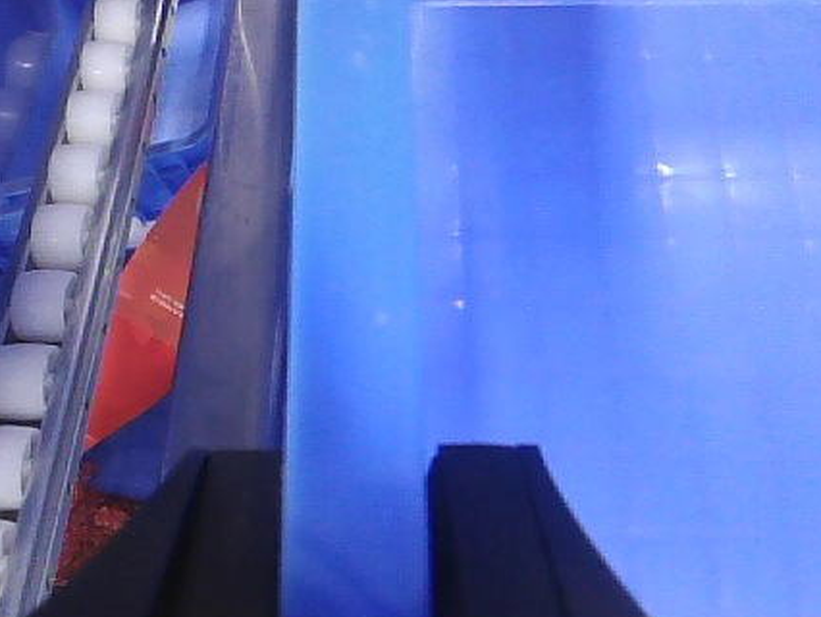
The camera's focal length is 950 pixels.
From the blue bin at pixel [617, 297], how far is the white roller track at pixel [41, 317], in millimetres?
Approximately 244 millimetres.

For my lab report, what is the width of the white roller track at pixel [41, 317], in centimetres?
That'd be about 2.4 centimetres.

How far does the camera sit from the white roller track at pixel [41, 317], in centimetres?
The white roller track at pixel [41, 317] sits about 40.6 centimetres away.

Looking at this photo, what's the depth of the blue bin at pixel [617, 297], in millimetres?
Approximately 284 millimetres.

